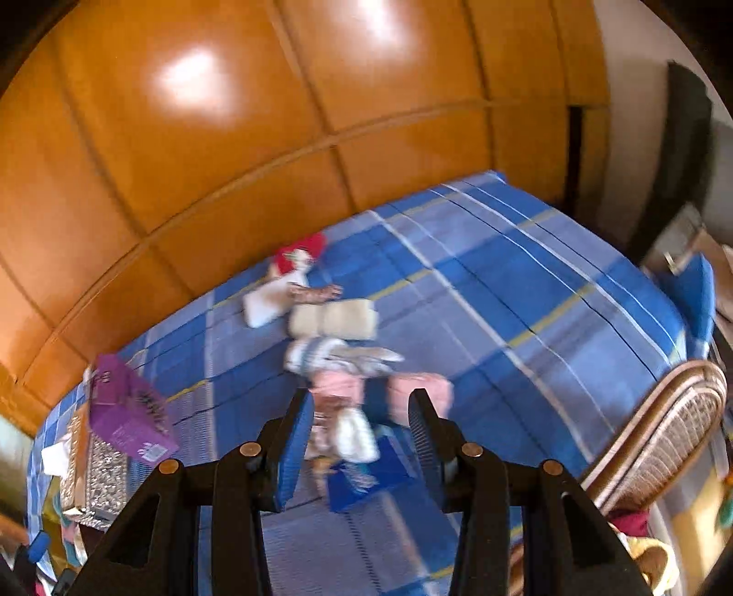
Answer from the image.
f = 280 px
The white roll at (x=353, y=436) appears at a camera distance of 18.6 cm.
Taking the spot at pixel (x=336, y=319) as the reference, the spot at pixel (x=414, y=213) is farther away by 15.0 cm.
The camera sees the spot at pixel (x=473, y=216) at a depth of 43.4 cm.
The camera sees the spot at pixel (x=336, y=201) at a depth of 52.0 cm.
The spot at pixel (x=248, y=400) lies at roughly 31.5 cm from the camera.
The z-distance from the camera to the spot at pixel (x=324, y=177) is 47.9 cm.
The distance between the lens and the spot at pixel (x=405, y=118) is 44.6 cm.
